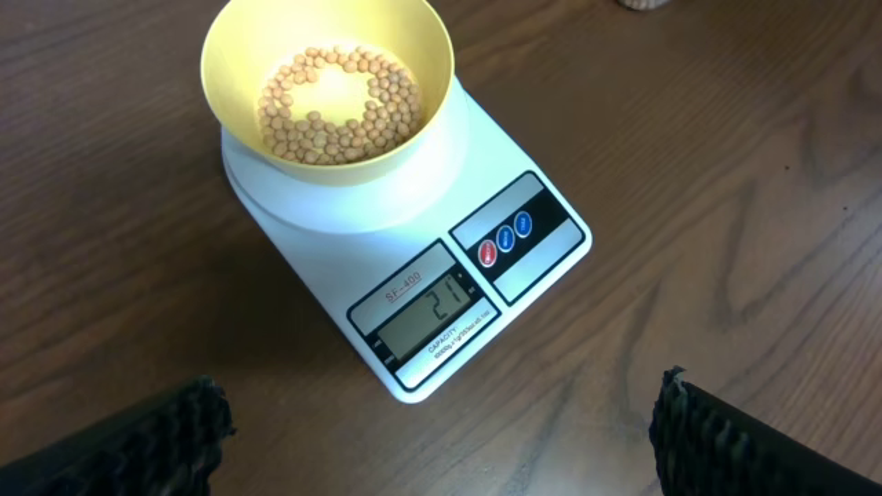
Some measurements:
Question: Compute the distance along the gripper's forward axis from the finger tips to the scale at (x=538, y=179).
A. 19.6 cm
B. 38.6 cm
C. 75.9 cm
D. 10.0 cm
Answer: A. 19.6 cm

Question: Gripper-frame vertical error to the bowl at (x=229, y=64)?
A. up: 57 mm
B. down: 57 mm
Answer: A. up: 57 mm

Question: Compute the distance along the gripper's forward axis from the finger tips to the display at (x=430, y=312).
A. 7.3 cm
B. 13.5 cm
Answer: B. 13.5 cm

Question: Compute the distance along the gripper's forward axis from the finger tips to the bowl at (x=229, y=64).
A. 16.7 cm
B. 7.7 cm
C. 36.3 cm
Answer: A. 16.7 cm

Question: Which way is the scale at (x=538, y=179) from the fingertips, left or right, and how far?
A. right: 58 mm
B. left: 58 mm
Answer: A. right: 58 mm

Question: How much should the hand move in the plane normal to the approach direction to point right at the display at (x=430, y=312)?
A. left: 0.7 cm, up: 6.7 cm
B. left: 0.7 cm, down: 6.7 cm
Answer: B. left: 0.7 cm, down: 6.7 cm

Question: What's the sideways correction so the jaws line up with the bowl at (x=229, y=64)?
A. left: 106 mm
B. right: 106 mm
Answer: A. left: 106 mm

